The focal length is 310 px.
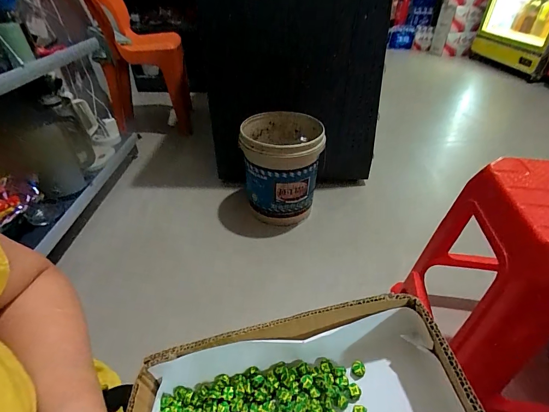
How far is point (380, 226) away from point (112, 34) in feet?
4.810

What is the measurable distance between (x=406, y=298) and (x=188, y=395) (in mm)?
239

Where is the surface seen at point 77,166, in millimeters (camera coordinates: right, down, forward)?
(-698, -138, 1108)

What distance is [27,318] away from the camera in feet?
0.818

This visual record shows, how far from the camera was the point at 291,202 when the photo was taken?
1.078m

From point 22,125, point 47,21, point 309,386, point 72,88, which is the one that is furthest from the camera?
point 72,88

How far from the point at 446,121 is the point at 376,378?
6.255 feet

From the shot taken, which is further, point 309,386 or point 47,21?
point 47,21

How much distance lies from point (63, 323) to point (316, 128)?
942 mm

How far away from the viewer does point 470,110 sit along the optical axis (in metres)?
2.081

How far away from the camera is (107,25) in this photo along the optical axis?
1420 mm

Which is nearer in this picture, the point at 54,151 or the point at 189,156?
the point at 54,151

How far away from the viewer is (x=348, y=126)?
1155 mm

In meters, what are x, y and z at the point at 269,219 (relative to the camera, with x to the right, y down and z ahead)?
(-0.020, 0.050, 1.136)

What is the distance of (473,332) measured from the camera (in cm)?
53.2

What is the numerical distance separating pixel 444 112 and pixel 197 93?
58.63 inches

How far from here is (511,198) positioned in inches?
19.40

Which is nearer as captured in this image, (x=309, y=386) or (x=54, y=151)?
(x=309, y=386)

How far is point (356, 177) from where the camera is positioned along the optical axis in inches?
52.51

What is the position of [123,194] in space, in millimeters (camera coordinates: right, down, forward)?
(-597, -44, 1235)

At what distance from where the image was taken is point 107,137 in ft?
4.778

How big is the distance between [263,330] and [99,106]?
146.7cm

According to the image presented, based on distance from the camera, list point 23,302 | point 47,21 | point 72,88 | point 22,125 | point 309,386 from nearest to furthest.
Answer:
point 23,302 → point 309,386 → point 22,125 → point 47,21 → point 72,88
